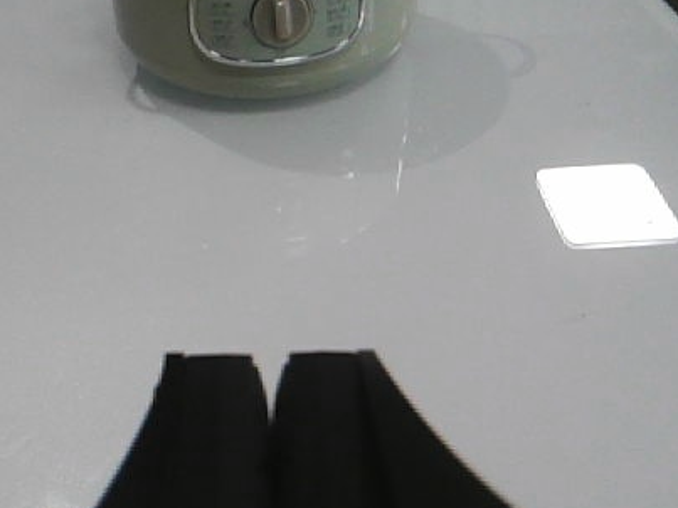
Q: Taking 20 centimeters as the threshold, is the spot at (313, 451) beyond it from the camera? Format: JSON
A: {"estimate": false}
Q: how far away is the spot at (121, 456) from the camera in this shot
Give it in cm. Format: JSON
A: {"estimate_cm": 39.8}
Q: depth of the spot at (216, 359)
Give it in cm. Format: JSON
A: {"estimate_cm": 11.3}
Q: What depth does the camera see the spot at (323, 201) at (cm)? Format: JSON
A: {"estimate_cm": 54.1}
